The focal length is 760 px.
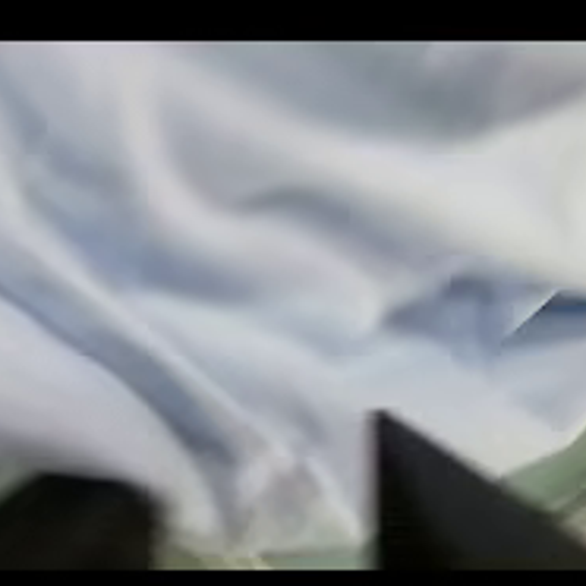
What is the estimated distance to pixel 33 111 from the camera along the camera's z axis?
0.150 metres

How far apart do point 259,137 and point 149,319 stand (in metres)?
0.053

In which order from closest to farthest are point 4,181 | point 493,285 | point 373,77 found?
point 4,181
point 373,77
point 493,285

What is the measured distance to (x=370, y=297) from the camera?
0.241m

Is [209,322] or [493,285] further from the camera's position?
[493,285]

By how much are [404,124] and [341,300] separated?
0.182ft

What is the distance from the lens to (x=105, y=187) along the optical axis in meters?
0.166

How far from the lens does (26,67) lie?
0.478 feet

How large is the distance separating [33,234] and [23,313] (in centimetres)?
1.8

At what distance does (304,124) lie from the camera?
19.8cm

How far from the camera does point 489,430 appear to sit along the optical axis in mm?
328

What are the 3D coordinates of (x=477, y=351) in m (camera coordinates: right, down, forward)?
(0.072, 0.023, 0.297)

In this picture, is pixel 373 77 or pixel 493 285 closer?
pixel 373 77

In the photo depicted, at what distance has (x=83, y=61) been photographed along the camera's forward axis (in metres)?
0.153

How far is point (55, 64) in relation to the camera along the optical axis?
149mm

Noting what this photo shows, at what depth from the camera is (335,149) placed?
8.21 inches

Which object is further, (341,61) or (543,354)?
(543,354)

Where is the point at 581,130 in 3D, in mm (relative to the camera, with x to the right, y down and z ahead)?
(108, -61, 289)

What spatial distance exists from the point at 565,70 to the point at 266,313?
0.141m

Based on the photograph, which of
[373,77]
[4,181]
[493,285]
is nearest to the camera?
[4,181]

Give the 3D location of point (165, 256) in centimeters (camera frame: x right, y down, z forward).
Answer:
(-3.1, -0.9, 18.4)

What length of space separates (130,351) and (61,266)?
31 millimetres

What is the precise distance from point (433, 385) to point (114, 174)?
0.161 metres
